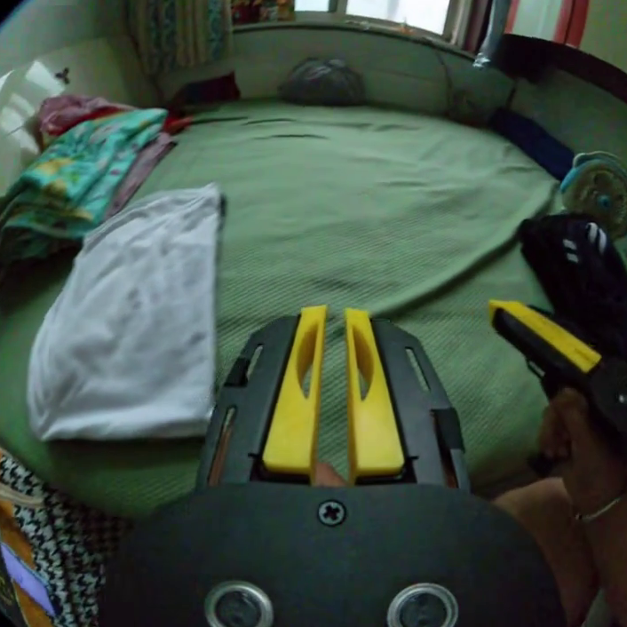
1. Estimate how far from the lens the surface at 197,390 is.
about 10.7 inches
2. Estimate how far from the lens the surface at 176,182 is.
about 22.6 inches
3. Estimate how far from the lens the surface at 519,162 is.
about 32.0 inches
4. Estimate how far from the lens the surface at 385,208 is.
about 18.9 inches
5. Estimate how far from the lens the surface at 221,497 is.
about 1.9 inches
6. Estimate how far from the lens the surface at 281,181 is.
about 20.8 inches
